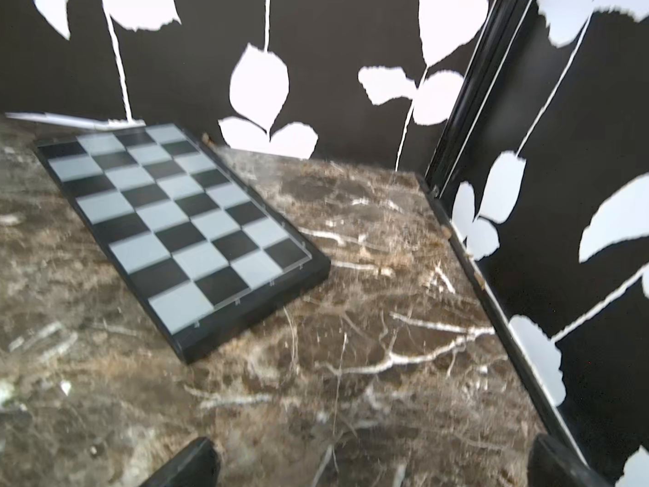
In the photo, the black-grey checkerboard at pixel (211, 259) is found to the left of the gripper.
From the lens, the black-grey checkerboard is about 10.3 inches away.
